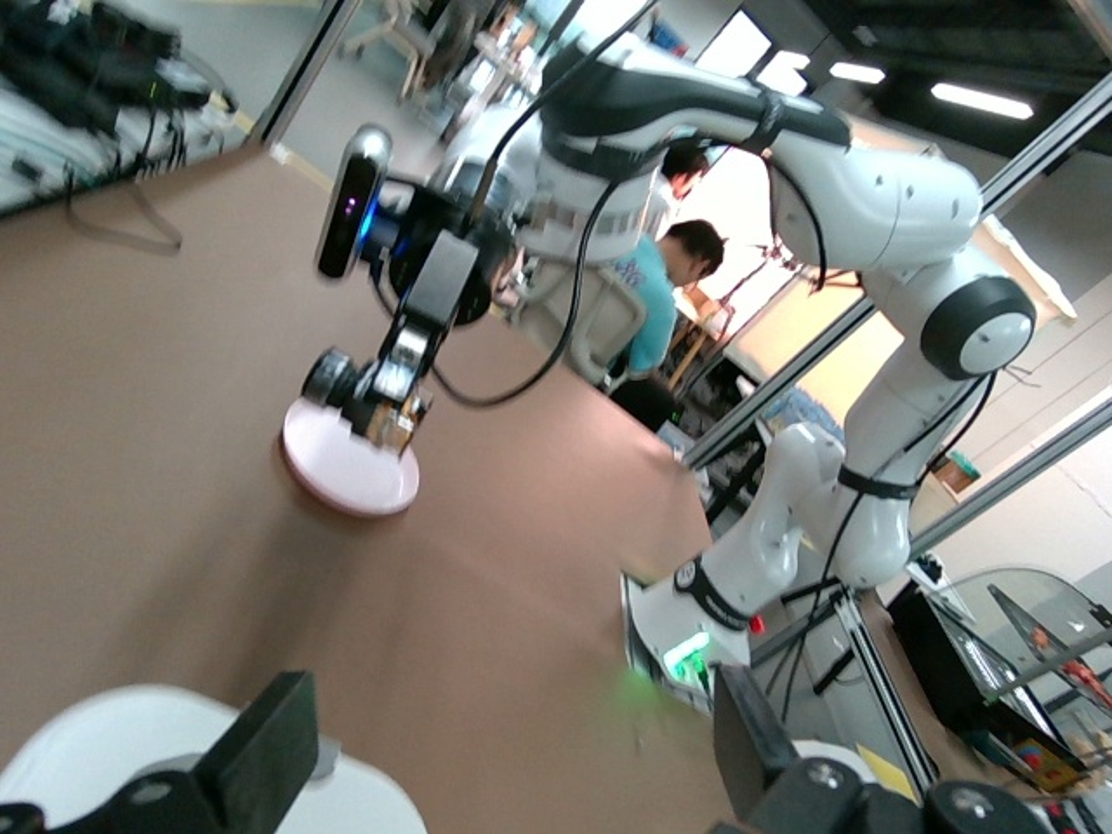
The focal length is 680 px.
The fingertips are 438 millimeters off the table.
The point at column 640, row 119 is 539 millimeters above the table.
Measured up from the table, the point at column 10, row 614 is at 0 millimeters.
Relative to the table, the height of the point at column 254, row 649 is 0 millimeters.
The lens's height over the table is 552 millimeters.
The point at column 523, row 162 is 449 millimeters above the table.
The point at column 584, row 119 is 513 millimeters above the table.
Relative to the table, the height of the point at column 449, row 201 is 398 millimeters.
